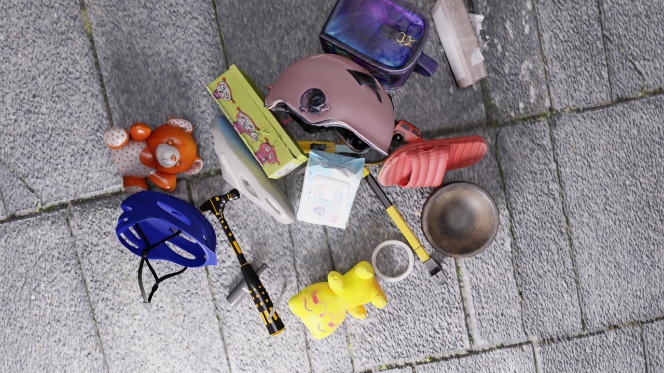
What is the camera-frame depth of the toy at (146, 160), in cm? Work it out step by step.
Edge pixels: (113, 161), (197, 147)
Physical size across the view ≈ 17.5 cm
Size in pixels = √((197 - 113)² + (161 - 147)²) = 85 px
Focal length ≈ 480 px
Depth = focal length × physical size / size in pixels = 480 × 17.5 / 85 = 98.8 cm
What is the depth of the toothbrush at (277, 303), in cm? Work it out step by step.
Edge pixels: (286, 287), (267, 320)
Physical size across the view ≈ 7.7 cm
Size in pixels = √((286 - 267)² + (320 - 287)²) = 38 px
Depth = focal length × physical size / size in pixels = 480 × 7.7 / 38 = 97.3 cm
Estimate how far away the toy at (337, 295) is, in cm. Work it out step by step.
Edge pixels: (291, 311), (374, 273)
Physical size across the view ≈ 19.5 cm
Size in pixels = √((374 - 291)² + (311 - 273)²) = 91 px
Depth = focal length × physical size / size in pixels = 480 × 19.5 / 91 = 102.9 cm
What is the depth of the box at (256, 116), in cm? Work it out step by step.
Edge pixels: (221, 74), (291, 171)
Physical size across the view ≈ 23.9 cm
Size in pixels = √((291 - 221)² + (171 - 74)²) = 120 px
Depth = focal length × physical size / size in pixels = 480 × 23.9 / 120 = 95.6 cm
